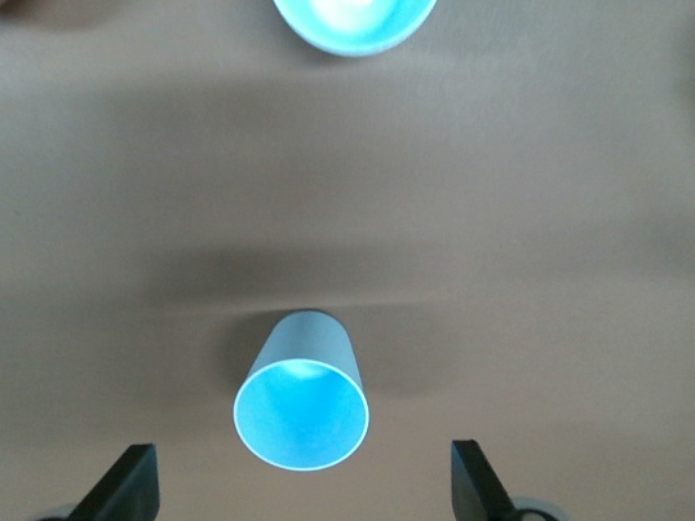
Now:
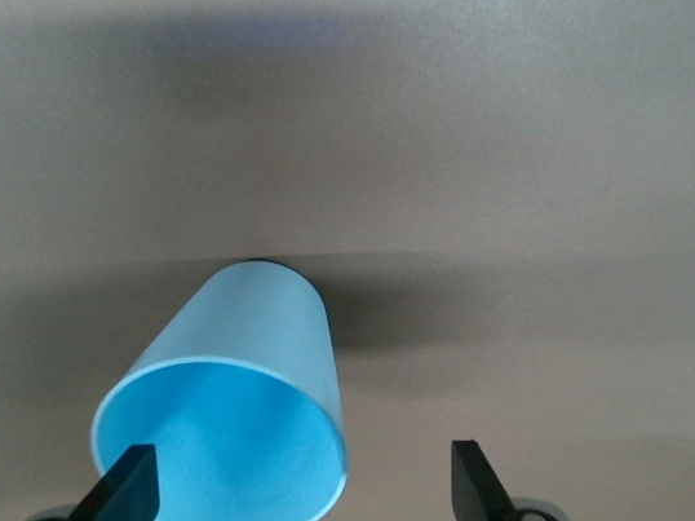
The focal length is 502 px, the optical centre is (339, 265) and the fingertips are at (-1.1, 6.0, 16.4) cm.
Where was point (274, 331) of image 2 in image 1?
[327, 348]
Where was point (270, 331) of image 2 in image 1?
[324, 347]
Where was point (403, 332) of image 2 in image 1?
[398, 353]
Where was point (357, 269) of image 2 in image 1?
[368, 314]
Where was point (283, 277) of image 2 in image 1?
[324, 319]
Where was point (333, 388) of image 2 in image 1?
[360, 383]
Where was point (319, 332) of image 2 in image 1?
[349, 351]
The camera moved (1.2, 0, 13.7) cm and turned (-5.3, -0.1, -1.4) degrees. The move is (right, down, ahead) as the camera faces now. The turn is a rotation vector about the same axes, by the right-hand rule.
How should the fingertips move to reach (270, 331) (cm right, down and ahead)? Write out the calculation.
Match in image 1: (324, 347)
Lens distortion: small
Corrected for the turn = (324, 347) rotated by (5.3, 0.1, 1.4) degrees = (324, 300)
Shift in x = 324 − 270 = 54 px
Pixels from centre = 324 − 339 = -15 px
Depth = (focal length × move right − pixels from centre × move ahead) / shift = (502 × 1.2 − (-15) × 13.7) / 54 = (602.4 − (-205.5)) / 54 = 807.9 / 54 = 15.0 cm
Right of the camera = (x − centre x) × depth / focal length = (270 − 339) × 15.0 / 502 = -2.1 cm
Down from the camera = (y − centre y) × depth / focal length = (331 − 265) × 15.0 / 502 = 2.0 cm
Offset = (right, down, depth) − fingertips = (-2.1, 2.0, 15.0) − (-1.1, 6.0, 16.4) = (-1.0, -4.0, -1.4) cm
If I closed now, would that point be between the fingertips? no
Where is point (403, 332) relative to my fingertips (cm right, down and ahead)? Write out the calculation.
Match in image 1: (398, 353)
Lens distortion: small
Corrected for the turn = (398, 353) rotated by (5.3, 0.1, 1.4) degrees = (397, 307)
Shift in y = 307 − 332 = -25 px
Pixels from centre = 307 − 265 = 42 px
Depth = (focal length × move down − pixels from centre × move ahead) / shift = (502 × 0 − 42 × 13.7) / (-25) = (0 − 575.4) / (-25) = -575.4 / (-25) = 23.0 cm
Right of the camera = (x − centre x) × depth / focal length = (403 − 339) × 23.0 / 502 = 2.9 cm
Down from the camera = (y − centre y) × depth / focal length = (332 − 265) × 23.0 / 502 = 3.1 cm
Offset = (right, down, depth) − fingertips = (2.9, 3.1, 23.0) − (-1.1, 6.0, 16.4) = (4.0, -2.9, 6.6) cm
If I closed now, would that point be between the fingertips? no
